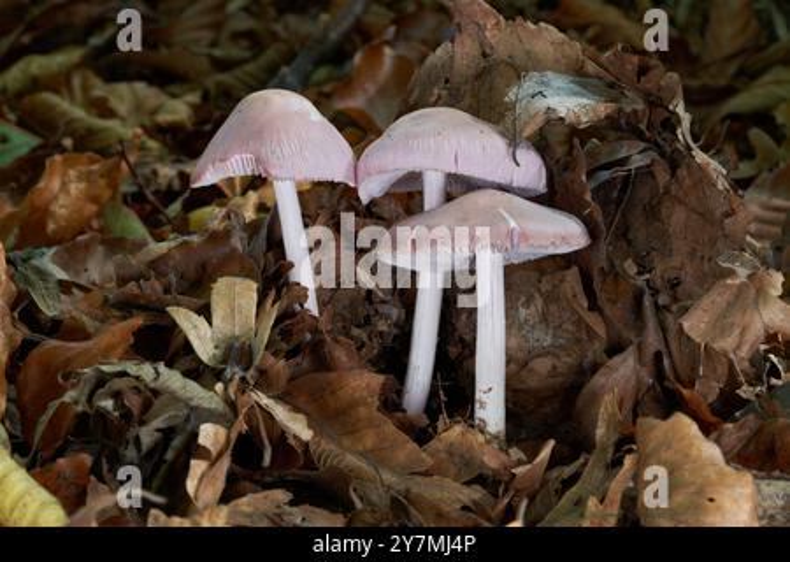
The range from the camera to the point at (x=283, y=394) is 38.6 centimetres.
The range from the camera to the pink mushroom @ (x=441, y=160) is 37.6 centimetres.
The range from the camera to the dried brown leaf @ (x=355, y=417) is 37.8 centimetres.
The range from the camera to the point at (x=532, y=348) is 41.0 centimetres.
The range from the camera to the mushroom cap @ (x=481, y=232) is 36.3 centimetres.
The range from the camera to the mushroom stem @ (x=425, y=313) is 40.1 centimetres.
